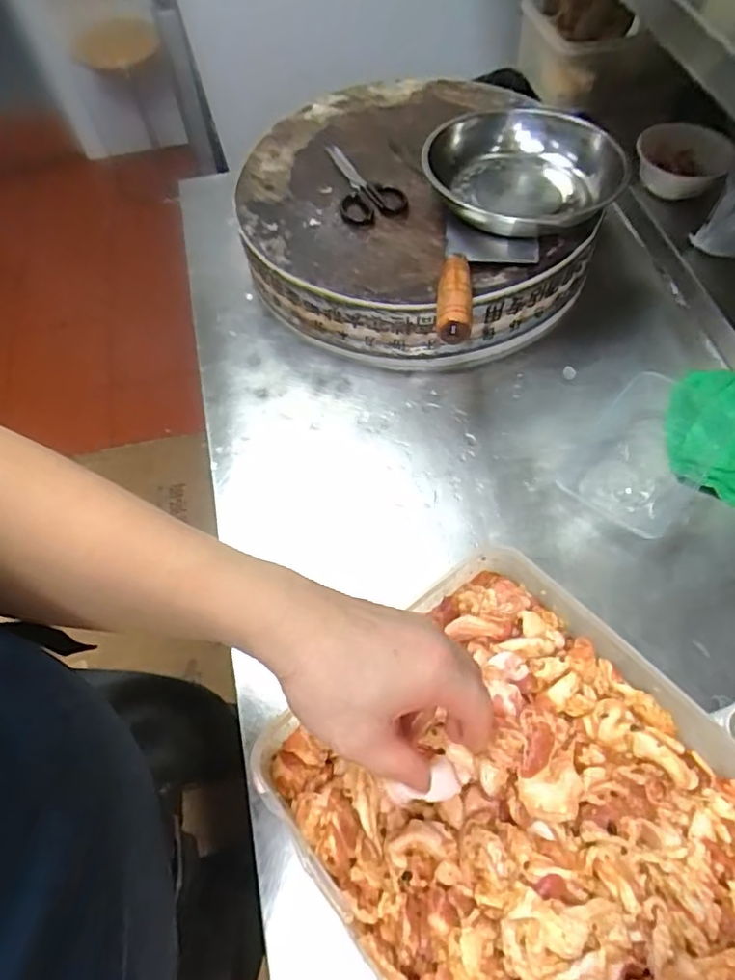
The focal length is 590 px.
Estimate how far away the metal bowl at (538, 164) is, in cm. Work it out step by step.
Opposite edges: (422, 170), (630, 170)
Real span ≈ 22.1 cm
Span in the image = 630 - 422 = 208 px
Distance from the camera = focal length * real span / span in the image = 590 * 22.1 / 208 = 62.7 cm
